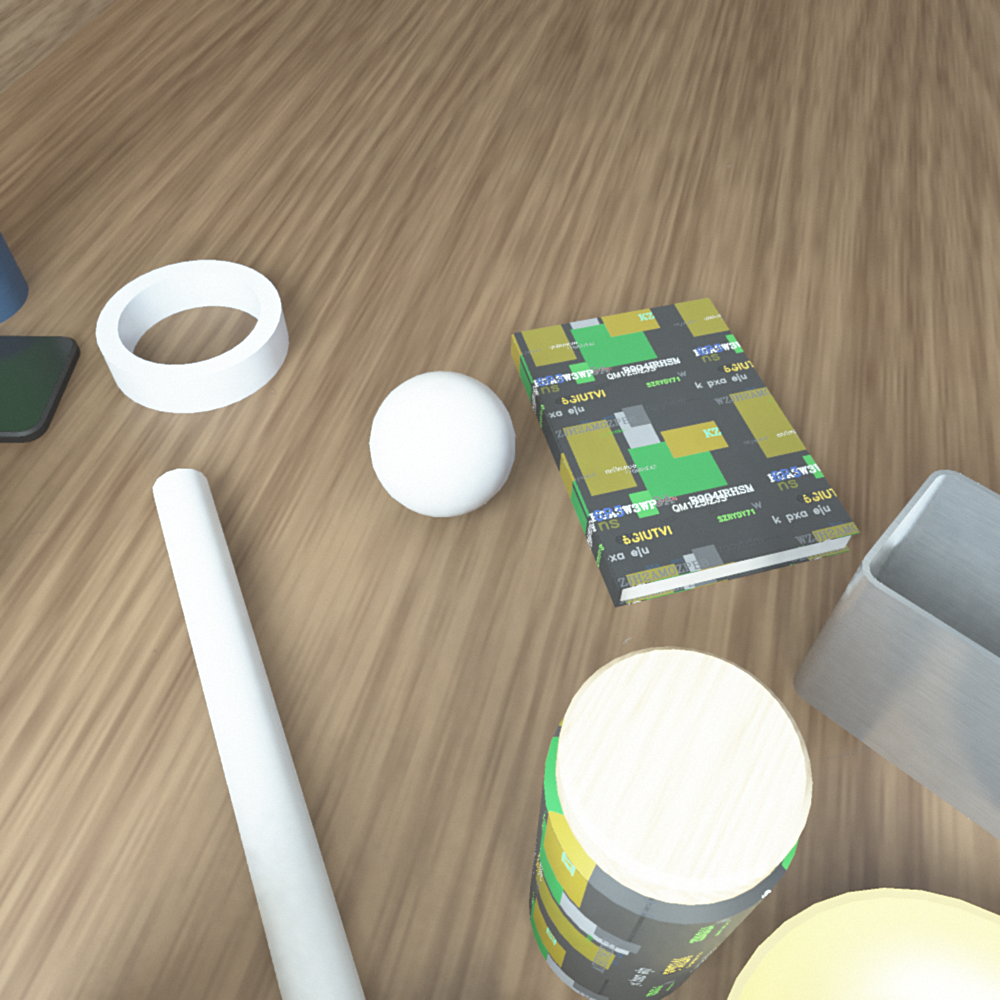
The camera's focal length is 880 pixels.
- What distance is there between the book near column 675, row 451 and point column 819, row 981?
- 23cm.
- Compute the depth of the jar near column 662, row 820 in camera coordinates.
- 20cm.
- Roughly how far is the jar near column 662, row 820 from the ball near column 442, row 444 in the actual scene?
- 21cm.
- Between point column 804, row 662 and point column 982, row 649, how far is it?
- 8cm.
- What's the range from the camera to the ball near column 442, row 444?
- 38cm.
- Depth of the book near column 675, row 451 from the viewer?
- 43cm.
